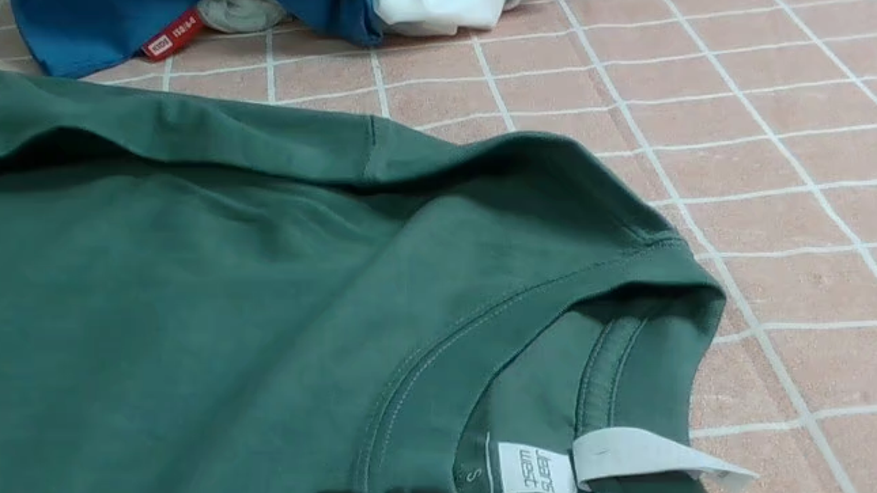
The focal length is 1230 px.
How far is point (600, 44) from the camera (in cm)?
56.9
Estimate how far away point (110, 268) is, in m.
0.44
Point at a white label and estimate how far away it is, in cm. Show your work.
Position in the image: (530, 467)
Edges: (499, 468), (571, 471)
Size in the image = √((571 − 499)² + (471 − 468)²) = 72 px
Real size ≈ 2.0 cm
Depth = focal length × real size ÷ size in the image = 1230 × 2.0 ÷ 72 = 34.2 cm
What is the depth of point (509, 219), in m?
0.45
